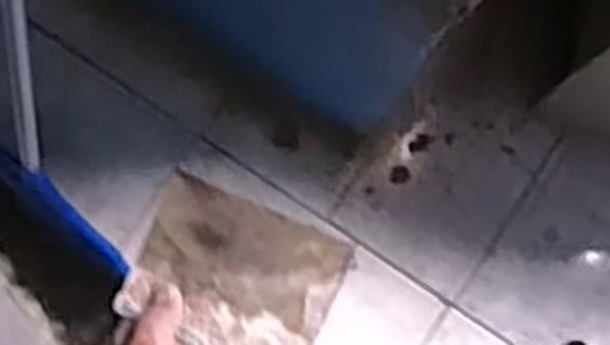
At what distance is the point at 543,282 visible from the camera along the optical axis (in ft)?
4.642

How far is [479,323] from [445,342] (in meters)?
0.054

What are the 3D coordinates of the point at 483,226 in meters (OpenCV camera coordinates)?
(0.239, 0.073, 1.427)

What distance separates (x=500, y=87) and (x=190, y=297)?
2.892ft

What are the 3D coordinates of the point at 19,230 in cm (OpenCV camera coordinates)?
(-36.5, 7.4, 139.0)

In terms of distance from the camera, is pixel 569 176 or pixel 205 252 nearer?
pixel 205 252

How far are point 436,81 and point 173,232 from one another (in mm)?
846

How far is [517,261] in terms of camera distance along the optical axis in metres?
1.423

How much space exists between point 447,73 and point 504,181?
0.166 metres

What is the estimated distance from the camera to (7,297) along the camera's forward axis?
1.399 meters

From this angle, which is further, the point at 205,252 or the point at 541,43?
the point at 541,43

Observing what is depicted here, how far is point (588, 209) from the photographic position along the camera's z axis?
1.417m

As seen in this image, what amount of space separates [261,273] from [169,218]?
2.52 inches

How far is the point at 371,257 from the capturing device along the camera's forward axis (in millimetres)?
1430

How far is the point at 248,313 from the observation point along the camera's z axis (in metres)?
0.605

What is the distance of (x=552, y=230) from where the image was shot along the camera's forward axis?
1.425 m

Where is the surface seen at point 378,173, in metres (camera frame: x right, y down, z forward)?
(0.097, 0.001, 1.408)

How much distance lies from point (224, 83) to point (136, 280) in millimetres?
794

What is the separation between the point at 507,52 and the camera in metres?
1.395

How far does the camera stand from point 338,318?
4.449 ft
